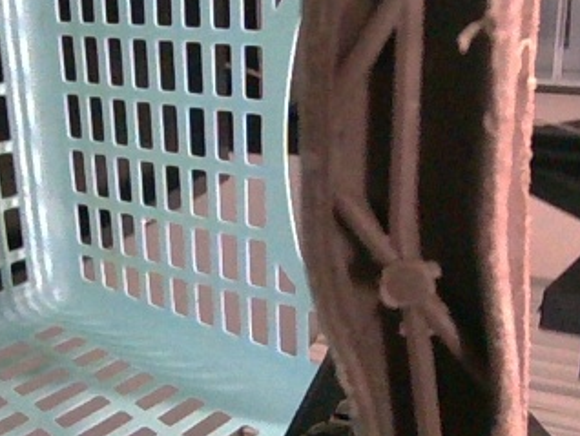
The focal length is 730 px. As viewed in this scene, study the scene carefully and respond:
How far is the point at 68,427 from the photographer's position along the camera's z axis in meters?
0.317

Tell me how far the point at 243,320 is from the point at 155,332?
5.4 centimetres

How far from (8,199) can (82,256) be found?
48 millimetres

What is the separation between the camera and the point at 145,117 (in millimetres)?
490

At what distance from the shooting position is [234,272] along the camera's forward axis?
341 millimetres

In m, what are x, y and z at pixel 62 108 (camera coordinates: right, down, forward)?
(-0.112, -0.054, 0.365)

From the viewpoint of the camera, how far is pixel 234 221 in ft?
1.089

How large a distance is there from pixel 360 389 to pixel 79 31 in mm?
312

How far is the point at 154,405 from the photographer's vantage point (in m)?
0.332

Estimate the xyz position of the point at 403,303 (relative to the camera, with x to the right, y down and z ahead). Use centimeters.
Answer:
(1.1, 0.8, 6.9)

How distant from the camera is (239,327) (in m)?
0.346

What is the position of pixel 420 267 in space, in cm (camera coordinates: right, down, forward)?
(1.2, 0.5, 6.9)

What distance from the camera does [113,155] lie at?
0.363 meters

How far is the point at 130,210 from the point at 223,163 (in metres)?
0.072

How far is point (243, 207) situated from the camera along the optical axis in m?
0.322

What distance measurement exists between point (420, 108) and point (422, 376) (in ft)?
0.084

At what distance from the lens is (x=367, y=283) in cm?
7.1

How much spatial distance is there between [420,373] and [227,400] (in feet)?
0.912
